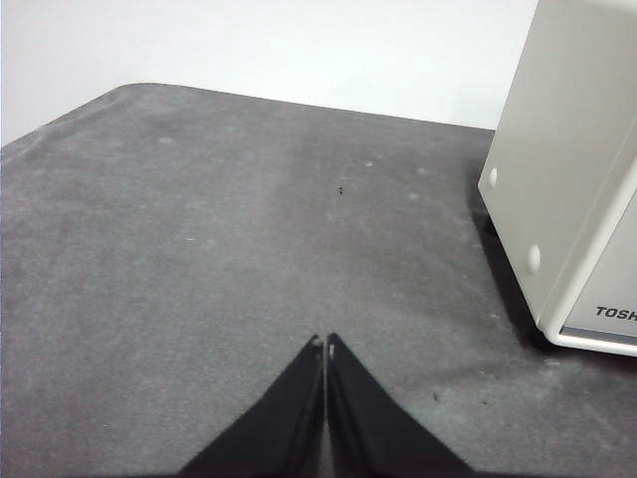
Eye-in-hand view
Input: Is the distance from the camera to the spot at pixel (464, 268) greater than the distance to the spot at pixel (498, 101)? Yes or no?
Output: No.
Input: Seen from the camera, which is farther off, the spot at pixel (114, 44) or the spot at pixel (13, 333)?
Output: spot at pixel (114, 44)
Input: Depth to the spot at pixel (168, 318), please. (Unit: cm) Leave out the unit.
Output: 28.1
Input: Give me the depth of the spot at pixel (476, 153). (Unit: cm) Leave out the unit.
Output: 58.9
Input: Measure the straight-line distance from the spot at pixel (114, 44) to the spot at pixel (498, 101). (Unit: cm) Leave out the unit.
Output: 55.0
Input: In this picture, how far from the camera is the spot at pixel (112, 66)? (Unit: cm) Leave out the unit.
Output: 65.4
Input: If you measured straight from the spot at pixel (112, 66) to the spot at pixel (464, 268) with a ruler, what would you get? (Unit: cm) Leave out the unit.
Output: 57.7
